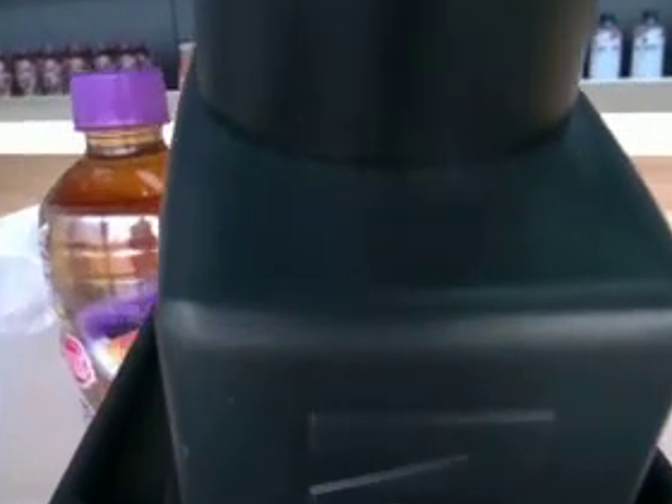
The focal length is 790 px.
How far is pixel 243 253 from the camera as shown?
0.175 ft

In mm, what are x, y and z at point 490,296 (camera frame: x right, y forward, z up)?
(10, 52, -3)

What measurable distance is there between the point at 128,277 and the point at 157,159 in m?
0.040

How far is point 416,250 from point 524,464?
1.8cm

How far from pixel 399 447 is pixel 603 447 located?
1.5cm

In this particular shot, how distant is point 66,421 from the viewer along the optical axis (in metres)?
0.327

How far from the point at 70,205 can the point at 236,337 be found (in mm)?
212

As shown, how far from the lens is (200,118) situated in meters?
0.068

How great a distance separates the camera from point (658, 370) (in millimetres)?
53

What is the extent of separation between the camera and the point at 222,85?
0.211ft

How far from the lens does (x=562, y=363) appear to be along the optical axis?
0.052 meters

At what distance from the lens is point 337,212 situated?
0.188ft

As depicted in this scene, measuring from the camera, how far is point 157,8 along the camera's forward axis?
1862 millimetres

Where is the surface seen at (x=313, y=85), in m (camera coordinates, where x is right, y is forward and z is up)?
(-0.002, 0.059, 0.012)

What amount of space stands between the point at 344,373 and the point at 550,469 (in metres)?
0.018

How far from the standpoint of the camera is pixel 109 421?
8.8 centimetres

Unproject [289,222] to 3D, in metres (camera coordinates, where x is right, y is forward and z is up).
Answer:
(-0.003, 0.056, 0.002)
